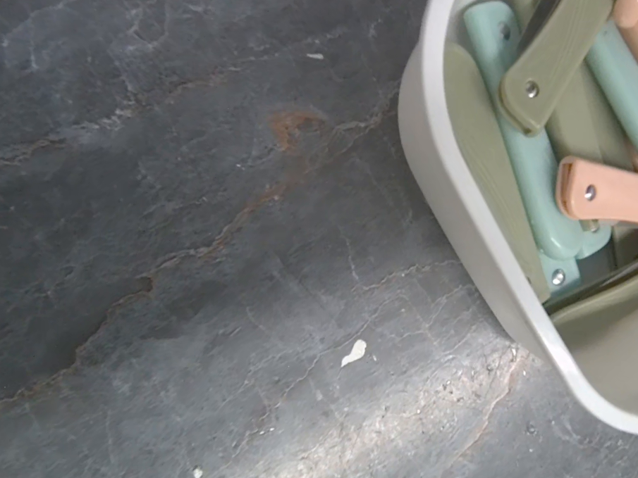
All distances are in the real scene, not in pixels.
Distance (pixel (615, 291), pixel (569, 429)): 7.0 centimeters.
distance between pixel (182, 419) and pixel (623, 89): 20.1 centimeters.
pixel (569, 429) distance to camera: 19.9 centimeters.
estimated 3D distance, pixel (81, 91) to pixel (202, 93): 3.4 centimeters.
